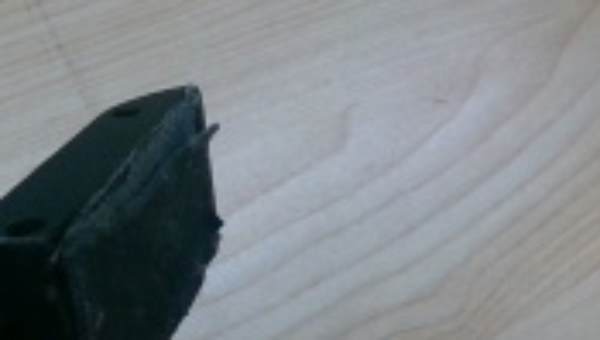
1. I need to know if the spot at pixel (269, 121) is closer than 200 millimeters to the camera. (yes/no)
No.
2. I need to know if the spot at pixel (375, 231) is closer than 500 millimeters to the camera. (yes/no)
Yes.
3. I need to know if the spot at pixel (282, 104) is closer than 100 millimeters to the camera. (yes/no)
No.
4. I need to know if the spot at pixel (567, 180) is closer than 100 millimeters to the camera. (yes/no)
No.
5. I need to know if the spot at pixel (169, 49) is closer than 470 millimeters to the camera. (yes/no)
Yes.
